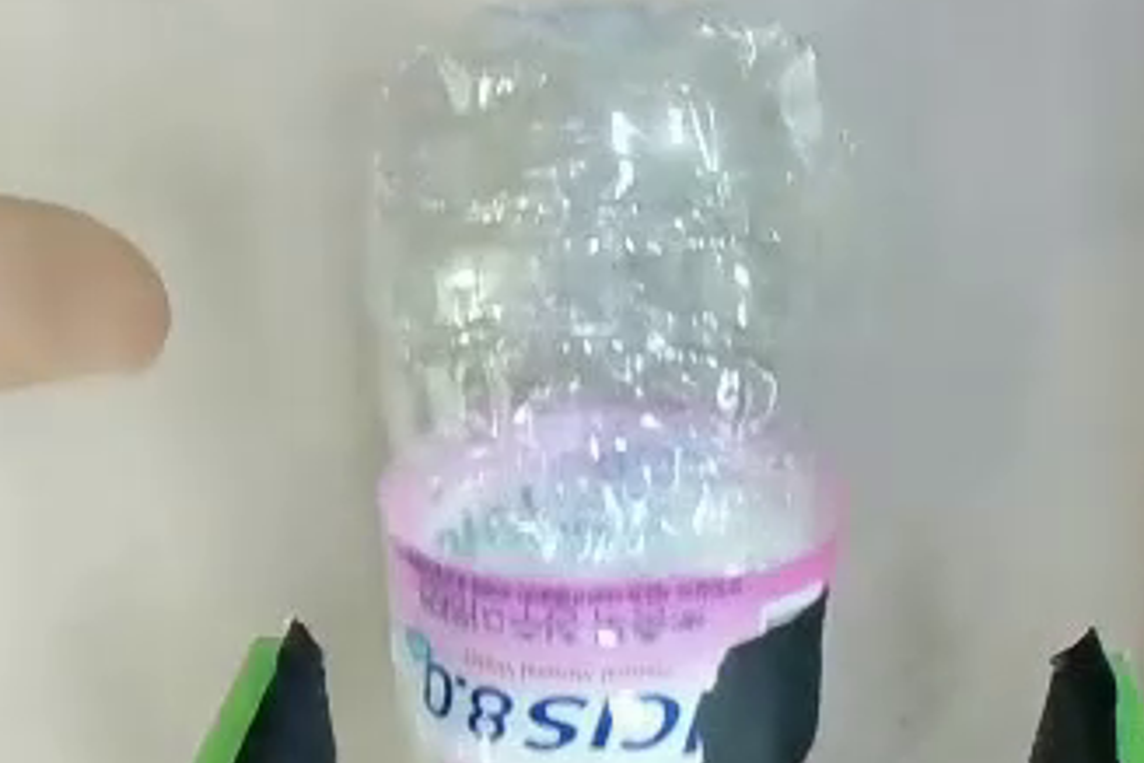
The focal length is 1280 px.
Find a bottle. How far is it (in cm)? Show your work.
Location: (606, 512)
Opposite edges: (389, 562), (833, 557)
Size in the image = sqrt((833 - 389)^2 + (562 - 557)^2) = 444 px
Real size ≈ 5.0 cm
Distance from the camera = focal length * real size / size in the image = 1280 * 5.0 / 444 = 14.4 cm
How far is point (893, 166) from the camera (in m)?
0.173
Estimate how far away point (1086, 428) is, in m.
0.187
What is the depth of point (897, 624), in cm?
19.6
